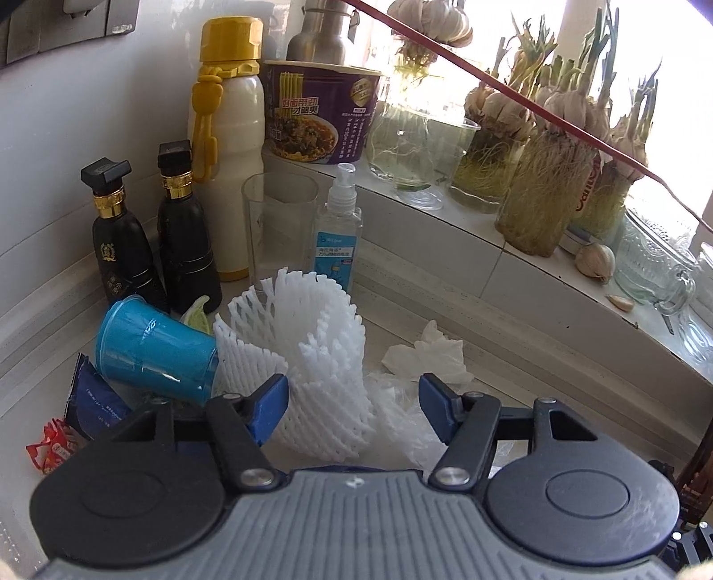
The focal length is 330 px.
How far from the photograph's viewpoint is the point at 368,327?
0.306m

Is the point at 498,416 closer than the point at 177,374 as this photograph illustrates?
Yes

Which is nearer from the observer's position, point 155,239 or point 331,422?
point 331,422

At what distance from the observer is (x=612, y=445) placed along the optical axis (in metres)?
0.060

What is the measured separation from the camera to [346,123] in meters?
0.285

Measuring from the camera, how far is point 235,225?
0.269m

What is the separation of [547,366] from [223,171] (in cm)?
32.5

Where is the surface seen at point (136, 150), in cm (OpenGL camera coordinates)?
(-19.8, 13.7, -21.9)

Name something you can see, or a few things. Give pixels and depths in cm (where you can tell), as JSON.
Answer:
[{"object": "dark blue wrapper", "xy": [92, 402], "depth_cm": 15.4}, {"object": "yellow-capped bottle", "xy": [227, 179], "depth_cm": 24.1}, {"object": "small red wrapper", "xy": [49, 451]}, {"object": "crumpled tissue", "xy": [428, 353], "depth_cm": 24.7}, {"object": "upright white foam net sleeve", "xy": [312, 357]}, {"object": "noodle cup", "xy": [321, 116], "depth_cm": 27.2}]

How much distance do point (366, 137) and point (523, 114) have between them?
16.3 cm

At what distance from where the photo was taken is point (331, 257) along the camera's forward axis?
0.891ft

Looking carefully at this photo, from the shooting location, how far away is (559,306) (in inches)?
9.43

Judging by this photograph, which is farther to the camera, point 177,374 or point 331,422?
point 177,374

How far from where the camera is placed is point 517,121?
0.223 metres

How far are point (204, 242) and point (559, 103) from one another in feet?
0.966

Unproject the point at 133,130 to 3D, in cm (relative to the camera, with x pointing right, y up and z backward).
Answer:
(-19.6, 15.1, -20.5)

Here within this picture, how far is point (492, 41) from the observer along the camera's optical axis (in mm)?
217

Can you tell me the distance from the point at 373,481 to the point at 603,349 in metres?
0.274
